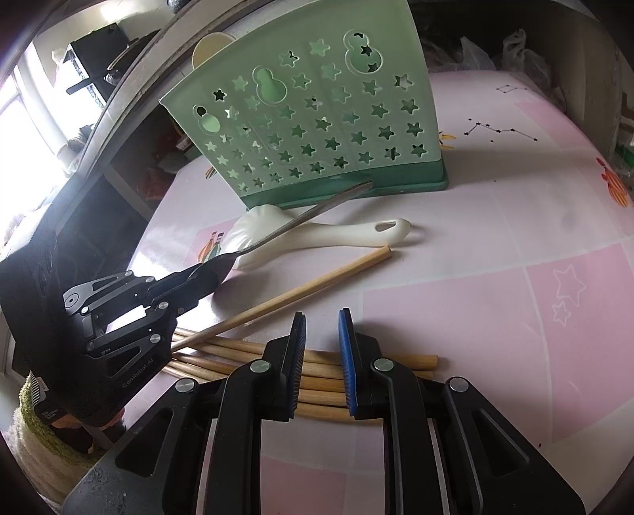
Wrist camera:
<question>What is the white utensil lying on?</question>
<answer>The pink and white table cover</answer>
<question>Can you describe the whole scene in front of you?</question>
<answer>A table with a pink and white patterned cover holds a green perforated basket, a white spoon-like utensil and several wooden sticks. A black gripper on the left is holding a thin metal utensil, and my own black jaws are open at the bottom of the view. Some dark items and a bright area can be seen in the background.</answer>
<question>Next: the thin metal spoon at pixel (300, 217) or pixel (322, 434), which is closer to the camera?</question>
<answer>pixel (322, 434)</answer>
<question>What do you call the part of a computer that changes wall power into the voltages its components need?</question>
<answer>The power supply unit</answer>
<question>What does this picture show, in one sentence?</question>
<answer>It shows two black grippers over a pink and white table with wooden sticks, a white utensil, a metal utensil and a green basket with star-shaped holes.</answer>
